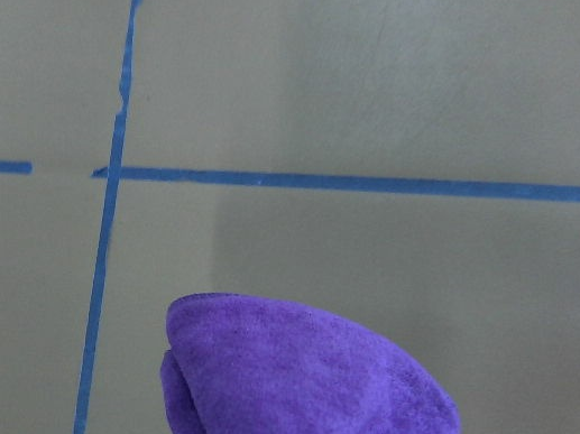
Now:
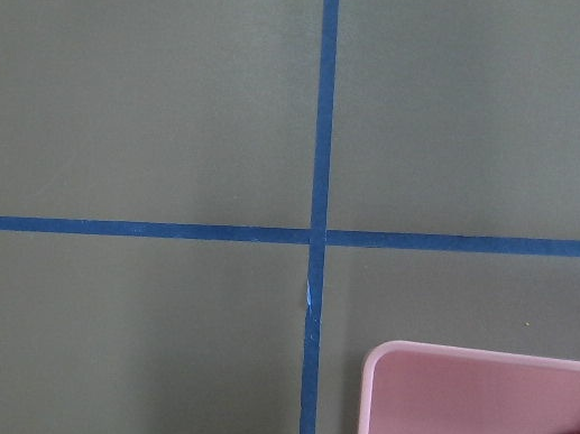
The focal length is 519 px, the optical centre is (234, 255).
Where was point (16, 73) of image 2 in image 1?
[368, 26]
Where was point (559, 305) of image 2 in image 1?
out of view
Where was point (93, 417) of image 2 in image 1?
[472, 392]
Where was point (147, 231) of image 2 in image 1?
[533, 193]
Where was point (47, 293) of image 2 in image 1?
[413, 258]
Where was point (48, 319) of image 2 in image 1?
[415, 285]
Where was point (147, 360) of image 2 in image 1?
[537, 333]
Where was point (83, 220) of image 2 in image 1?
[453, 181]
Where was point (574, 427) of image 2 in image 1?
out of view
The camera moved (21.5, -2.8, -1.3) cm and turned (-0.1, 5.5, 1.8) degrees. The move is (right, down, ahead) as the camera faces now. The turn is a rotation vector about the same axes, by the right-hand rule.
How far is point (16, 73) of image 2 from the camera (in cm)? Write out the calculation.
In image 1: (368, 26)
Lens distortion: small
With the camera's turn undone = (368, 26) rotated by (0.1, -5.5, -1.8) degrees = (309, 26)
Parallax in x = 309 − 16 = 293 px
Pixels from centre = 309 − 234 = 75 px
Depth = (focal length × move right − pixels from centre × move ahead) / parallax = (519 × 21.5 − 75 × (-1.3)) / 293 = (11158.5 − (-97.5)) / 293 = 11256 / 293 = 38.4 cm
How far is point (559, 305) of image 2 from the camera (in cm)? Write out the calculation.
In image 1: out of view, so can't triangulate
Depth by eye ≈ 31.4 cm
